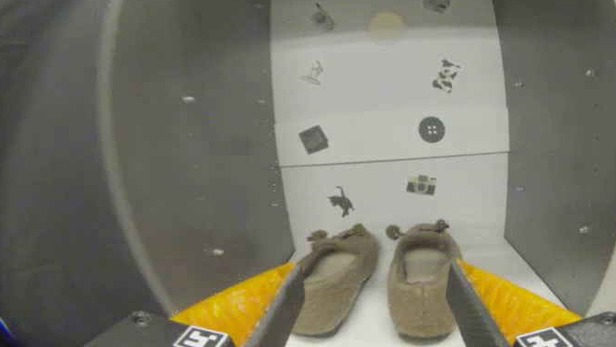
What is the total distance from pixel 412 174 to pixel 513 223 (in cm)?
18.3

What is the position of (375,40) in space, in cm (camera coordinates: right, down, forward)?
(9.2, -22.7, 39.0)

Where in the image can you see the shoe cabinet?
(566, 121)

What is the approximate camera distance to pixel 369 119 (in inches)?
16.63

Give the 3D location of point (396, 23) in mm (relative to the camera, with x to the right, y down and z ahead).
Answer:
(122, -257, 375)

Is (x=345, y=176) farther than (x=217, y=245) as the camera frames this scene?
Yes

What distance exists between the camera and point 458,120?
38.6 centimetres

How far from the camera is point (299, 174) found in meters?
0.47

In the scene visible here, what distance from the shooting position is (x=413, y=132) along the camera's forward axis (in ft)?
1.34

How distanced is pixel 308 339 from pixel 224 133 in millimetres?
258

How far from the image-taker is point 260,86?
40.3 centimetres

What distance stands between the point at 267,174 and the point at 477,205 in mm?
323

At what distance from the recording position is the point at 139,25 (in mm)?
175

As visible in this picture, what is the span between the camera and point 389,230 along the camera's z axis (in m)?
0.45

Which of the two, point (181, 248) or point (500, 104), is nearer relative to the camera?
point (181, 248)

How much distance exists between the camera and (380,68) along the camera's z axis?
0.40 meters

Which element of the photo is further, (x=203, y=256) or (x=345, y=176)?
(x=345, y=176)

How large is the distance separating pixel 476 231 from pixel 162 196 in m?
0.44
